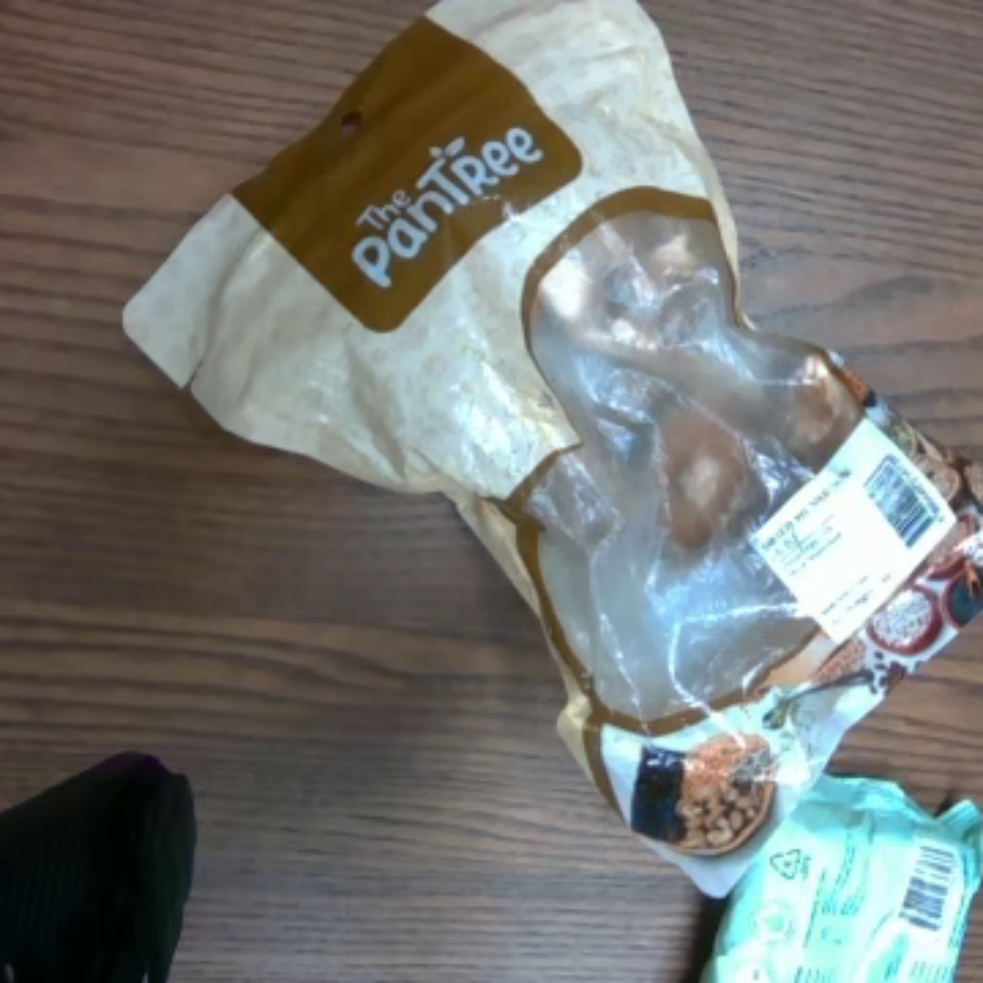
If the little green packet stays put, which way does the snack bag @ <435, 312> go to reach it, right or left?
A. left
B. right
B
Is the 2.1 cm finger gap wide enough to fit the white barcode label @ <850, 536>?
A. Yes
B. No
B
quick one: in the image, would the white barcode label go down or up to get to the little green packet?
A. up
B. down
B
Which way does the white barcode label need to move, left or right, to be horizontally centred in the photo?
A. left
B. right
A
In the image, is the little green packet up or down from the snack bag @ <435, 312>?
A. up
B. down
B
